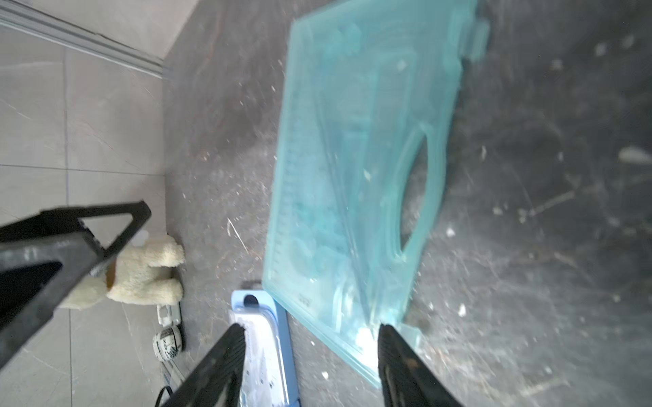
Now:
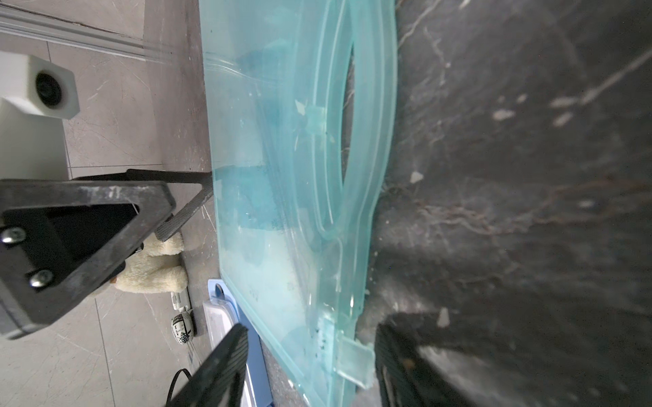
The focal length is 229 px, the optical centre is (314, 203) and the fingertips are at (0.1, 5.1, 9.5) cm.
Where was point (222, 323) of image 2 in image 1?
[254, 329]
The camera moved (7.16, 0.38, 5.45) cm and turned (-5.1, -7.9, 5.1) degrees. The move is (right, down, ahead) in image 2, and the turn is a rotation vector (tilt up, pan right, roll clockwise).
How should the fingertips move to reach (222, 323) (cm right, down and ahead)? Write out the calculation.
In image 1: (254, 329)
Lens distortion: small
With the camera's turn undone = (254, 329) rotated by (5.1, 7.9, -5.1) degrees = (298, 304)
Shift in x = 298 − 222 = 76 px
Pixels from centre = 298 − 314 = -16 px
Depth = (focal length × move right − pixels from centre × move ahead) / shift = (229 × 7.16 − (-16) × 5.45) / 76 = (1639.64 − (-87.2)) / 76 = 1726.84 / 76 = 22.7 cm
Right of the camera ≈ -9.1 cm
Down from the camera ≈ 11.2 cm
From the fingertips = (right, down, depth) − fingertips = (-9.1, 11.2, 22.7) − (0.1, 5.1, 9.5) = (-9.2, 6.1, 13.2) cm
Would the fingertips close on that exact spot? no
